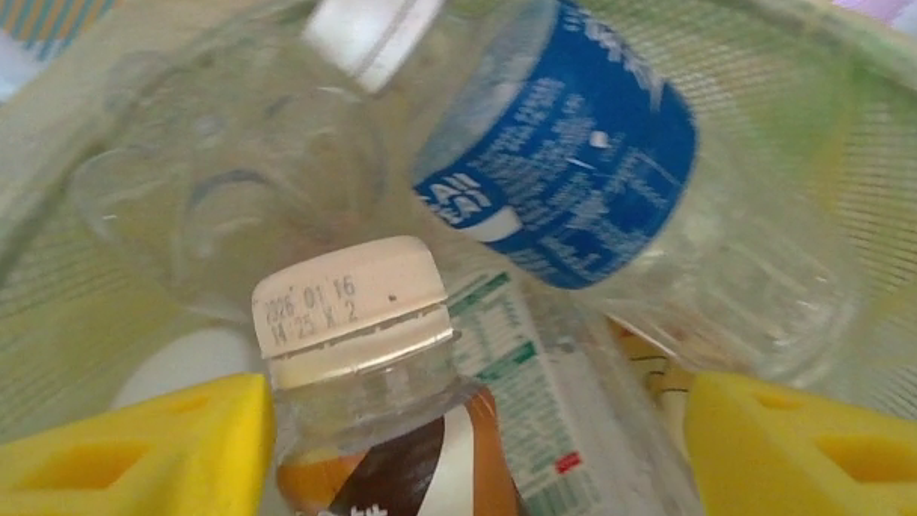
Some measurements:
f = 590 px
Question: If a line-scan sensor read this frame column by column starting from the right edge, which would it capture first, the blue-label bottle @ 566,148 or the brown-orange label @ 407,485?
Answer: the blue-label bottle

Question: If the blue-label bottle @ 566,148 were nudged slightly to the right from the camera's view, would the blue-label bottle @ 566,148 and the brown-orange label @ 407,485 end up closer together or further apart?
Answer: further apart

